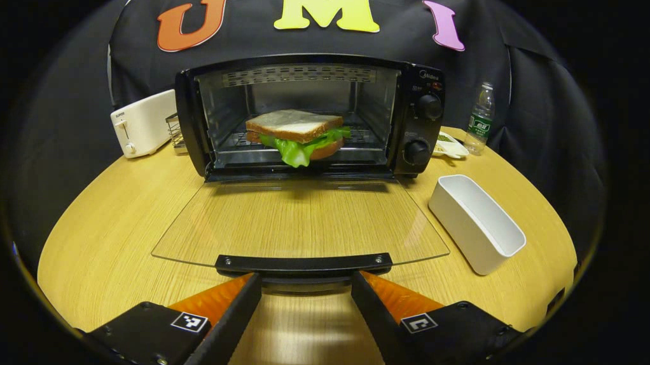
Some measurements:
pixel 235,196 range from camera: 254 millimeters
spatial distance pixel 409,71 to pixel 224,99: 268 millimeters
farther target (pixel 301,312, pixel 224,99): pixel 224,99
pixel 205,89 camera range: 201 millimeters
